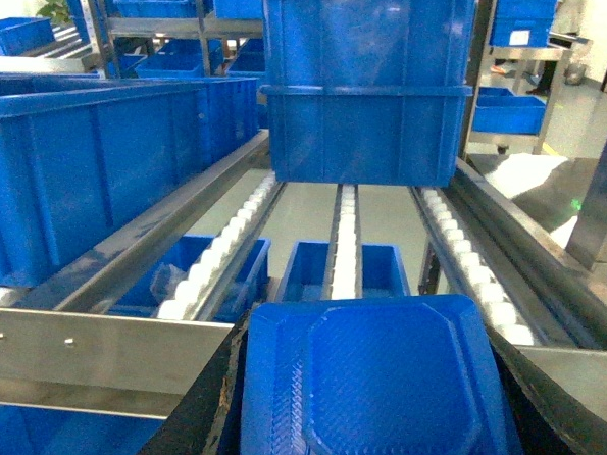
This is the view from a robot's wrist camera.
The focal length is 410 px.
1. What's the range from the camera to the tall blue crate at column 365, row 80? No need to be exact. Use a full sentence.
The estimated depth of the tall blue crate at column 365, row 80 from the camera is 68cm.
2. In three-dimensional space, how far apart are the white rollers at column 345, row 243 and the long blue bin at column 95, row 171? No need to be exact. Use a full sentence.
Between the white rollers at column 345, row 243 and the long blue bin at column 95, row 171, the distance is 30cm.
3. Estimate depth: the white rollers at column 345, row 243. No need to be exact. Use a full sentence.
Seen from the camera, the white rollers at column 345, row 243 lies at a depth of 52cm.
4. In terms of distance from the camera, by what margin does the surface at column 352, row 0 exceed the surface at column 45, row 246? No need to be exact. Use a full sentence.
Depth-wise, the surface at column 352, row 0 exceeds the surface at column 45, row 246 by 24cm.
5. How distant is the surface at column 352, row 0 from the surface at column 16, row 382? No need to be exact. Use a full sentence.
The actual distance between the surface at column 16, row 382 and the surface at column 352, row 0 is close to 64cm.
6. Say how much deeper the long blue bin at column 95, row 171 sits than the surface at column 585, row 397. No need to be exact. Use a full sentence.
From the camera, the long blue bin at column 95, row 171 is more distant than the surface at column 585, row 397 by 18cm.
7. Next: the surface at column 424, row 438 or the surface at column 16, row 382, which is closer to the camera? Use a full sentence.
The surface at column 424, row 438 and the surface at column 16, row 382 differ in depth, and the closer of them is the surface at column 424, row 438.
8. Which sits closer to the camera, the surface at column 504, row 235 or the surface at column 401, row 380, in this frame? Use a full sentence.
Between the surface at column 504, row 235 and the surface at column 401, row 380, the one closer to the camera is the surface at column 401, row 380.
